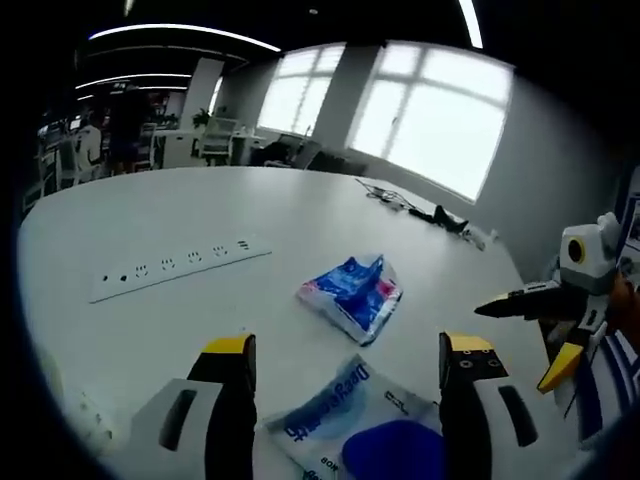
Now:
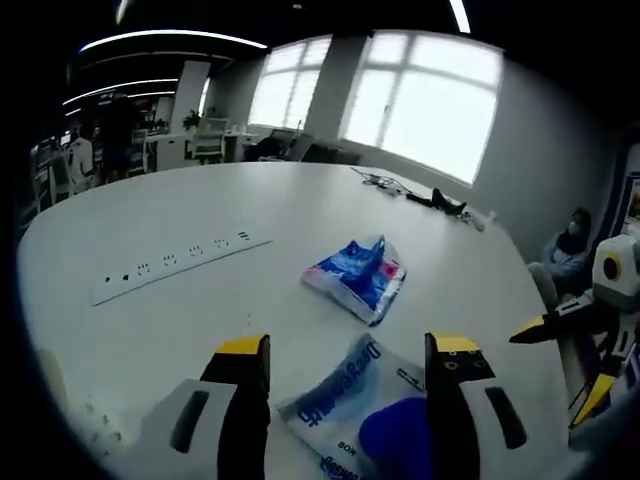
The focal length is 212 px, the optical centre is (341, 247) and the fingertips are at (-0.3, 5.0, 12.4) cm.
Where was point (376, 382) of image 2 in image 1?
[363, 403]
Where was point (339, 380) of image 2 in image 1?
[326, 399]
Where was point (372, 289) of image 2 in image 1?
[366, 309]
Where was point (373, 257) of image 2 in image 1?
[370, 276]
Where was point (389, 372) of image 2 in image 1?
[377, 394]
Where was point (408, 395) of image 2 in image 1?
[393, 418]
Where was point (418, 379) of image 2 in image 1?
[404, 402]
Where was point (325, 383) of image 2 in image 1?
[312, 401]
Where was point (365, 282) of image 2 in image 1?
[360, 302]
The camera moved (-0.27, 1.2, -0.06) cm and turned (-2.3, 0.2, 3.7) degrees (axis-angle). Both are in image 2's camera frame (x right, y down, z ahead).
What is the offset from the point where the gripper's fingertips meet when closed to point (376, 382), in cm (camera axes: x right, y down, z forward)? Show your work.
Same point in image 1: (363, 403)
Lens distortion: too large to triangulate
Estimated depth ≈ 14.5 cm
Right of the camera ≈ 2.8 cm
Down from the camera ≈ 10.9 cm
From the fingertips = (right, down, depth) − fingertips = (2.8, 10.9, 14.5) − (-0.3, 5.0, 12.4) = (3.1, 5.9, 2.1) cm
Would the fingertips close on that exact spot? no
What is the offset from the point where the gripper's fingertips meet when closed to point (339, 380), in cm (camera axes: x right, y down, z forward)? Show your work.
Same point in image 1: (326, 399)
Lens distortion: too large to triangulate
Estimated depth ≈ 13.3 cm
Right of the camera ≈ -0.2 cm
Down from the camera ≈ 9.7 cm
From the fingertips = (right, down, depth) − fingertips = (-0.2, 9.7, 13.3) − (-0.3, 5.0, 12.4) = (0.1, 4.7, 0.9) cm
Would the fingertips close on that exact spot? no
